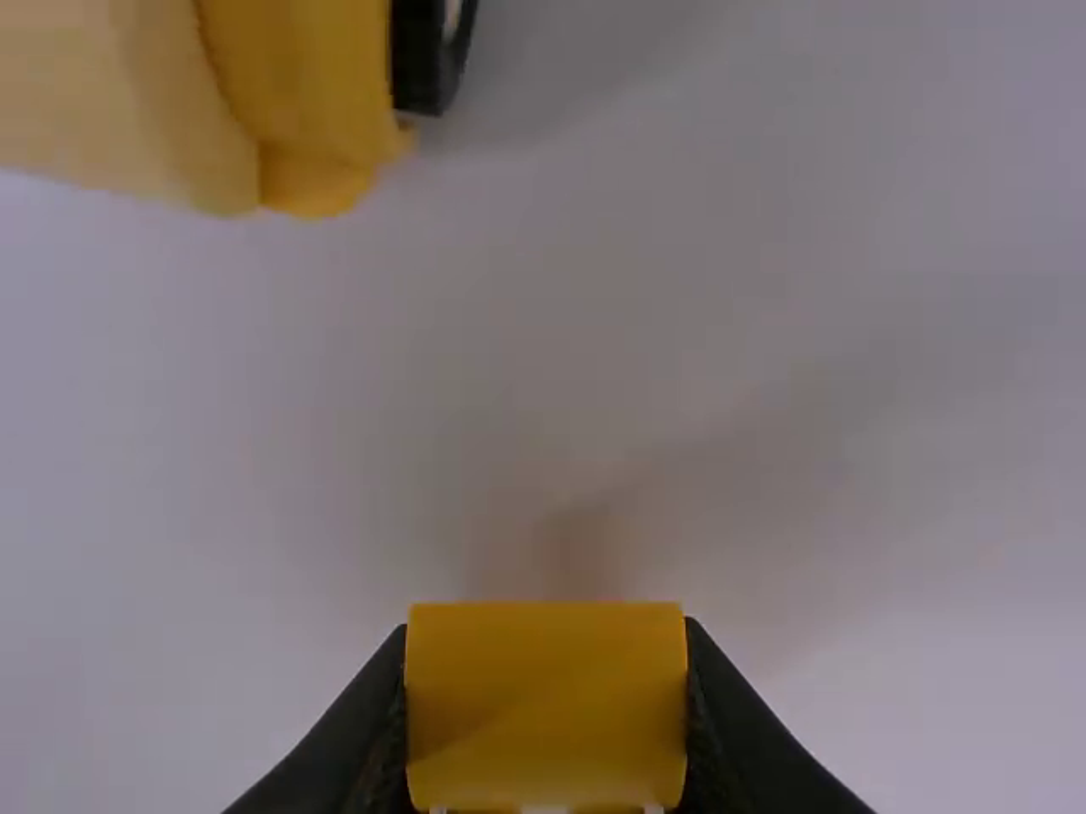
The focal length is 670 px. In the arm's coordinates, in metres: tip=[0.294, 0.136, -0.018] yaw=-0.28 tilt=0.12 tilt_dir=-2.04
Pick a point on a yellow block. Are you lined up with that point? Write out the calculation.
Yellow block: at (547, 696)
Spot straight below the gripper: (552, 556)
Error right in the picture ≈ 0.000 m
Error up in the picture ≈ 0.016 m, ignoring height (the point only appears below the landing spot because of the viewpoint)
Picture right, in the arm's axes = (cos(yaw), sin(yaw)) = (cos(-0.28), sin(-0.28)) = (0.961, -0.276)
Picture up, in the arm's axes = (-sin(yaw), cos(yaw)) = (0.276, 0.961)
Move = error right · picture right + error up · picture up = 0.000 · (0.961, -0.276) + 0.016 · (0.276, 0.961) = (0.004, 0.015) m
New position = tip + move = (0.294, 0.136) + (0.004, 0.015) = (0.298, 0.151) m
Length of the move = √(0.004² + 0.015²) = 0.016 m
Lined up (within 0.02 m)? 0.016 < 0.02, so yes
